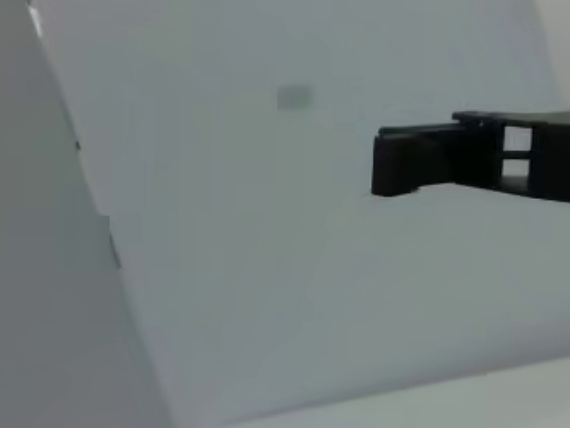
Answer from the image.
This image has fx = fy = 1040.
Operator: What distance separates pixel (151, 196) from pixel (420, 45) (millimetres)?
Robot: 263 millimetres
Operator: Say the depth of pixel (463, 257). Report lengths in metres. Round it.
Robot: 0.87 metres
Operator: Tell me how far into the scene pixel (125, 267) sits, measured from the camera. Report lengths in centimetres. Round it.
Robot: 93 centimetres
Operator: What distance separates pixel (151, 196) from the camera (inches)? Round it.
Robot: 36 inches
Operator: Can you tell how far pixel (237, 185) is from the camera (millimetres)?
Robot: 894 millimetres
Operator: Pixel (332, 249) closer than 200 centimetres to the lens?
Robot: yes
